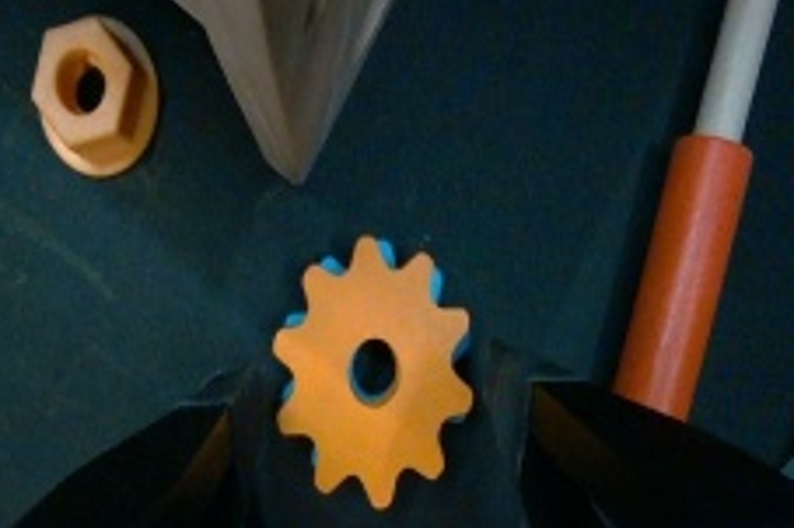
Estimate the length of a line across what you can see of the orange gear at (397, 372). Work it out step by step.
Real size: about 4.1 cm
Edges: (296, 377), (454, 370)
Size in the image = sqrt((454 - 296)^2 + (377 - 370)^2) = 158 px
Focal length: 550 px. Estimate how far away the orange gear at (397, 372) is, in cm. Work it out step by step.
Distance from the camera = focal length * real size / size in the image = 550 * 4.1 / 158 = 14.3 cm
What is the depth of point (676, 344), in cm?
14.6
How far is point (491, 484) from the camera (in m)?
0.161
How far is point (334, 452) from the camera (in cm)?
14.2
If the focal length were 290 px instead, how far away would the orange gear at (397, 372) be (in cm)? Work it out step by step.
Distance from the camera = focal length * real size / size in the image = 290 * 4.1 / 158 = 7.5 cm
